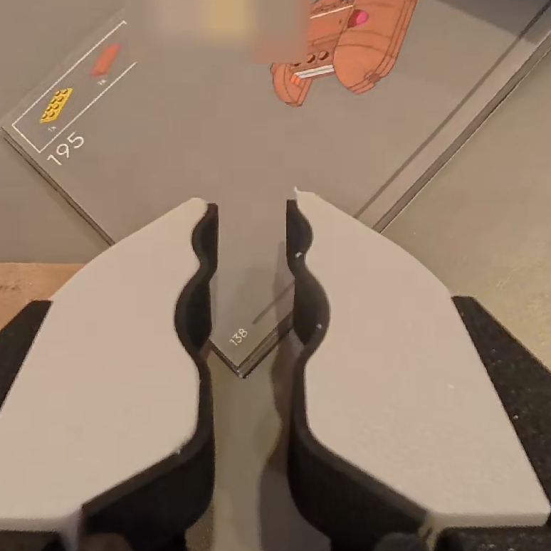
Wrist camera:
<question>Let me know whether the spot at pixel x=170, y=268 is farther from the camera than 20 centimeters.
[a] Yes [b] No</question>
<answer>b</answer>
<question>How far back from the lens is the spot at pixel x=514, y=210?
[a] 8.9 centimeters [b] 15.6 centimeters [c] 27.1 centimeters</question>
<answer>b</answer>
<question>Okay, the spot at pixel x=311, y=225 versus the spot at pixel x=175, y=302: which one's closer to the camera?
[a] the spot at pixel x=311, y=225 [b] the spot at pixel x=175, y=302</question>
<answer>b</answer>
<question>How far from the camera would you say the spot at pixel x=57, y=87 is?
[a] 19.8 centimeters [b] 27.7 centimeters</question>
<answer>a</answer>
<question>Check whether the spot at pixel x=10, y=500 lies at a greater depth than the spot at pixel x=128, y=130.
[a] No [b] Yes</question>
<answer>a</answer>
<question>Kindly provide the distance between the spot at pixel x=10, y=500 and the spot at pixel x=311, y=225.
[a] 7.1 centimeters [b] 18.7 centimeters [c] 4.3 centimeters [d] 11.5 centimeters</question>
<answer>a</answer>
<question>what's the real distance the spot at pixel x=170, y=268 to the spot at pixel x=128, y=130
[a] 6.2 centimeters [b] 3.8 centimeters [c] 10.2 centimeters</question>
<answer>c</answer>
